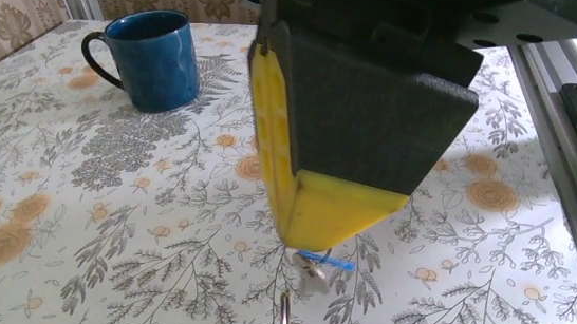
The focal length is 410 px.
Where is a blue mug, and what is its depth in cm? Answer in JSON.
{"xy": [150, 44], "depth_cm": 40.2}
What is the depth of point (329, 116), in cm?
10.4
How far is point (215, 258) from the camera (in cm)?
30.6
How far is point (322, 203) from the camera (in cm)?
11.4
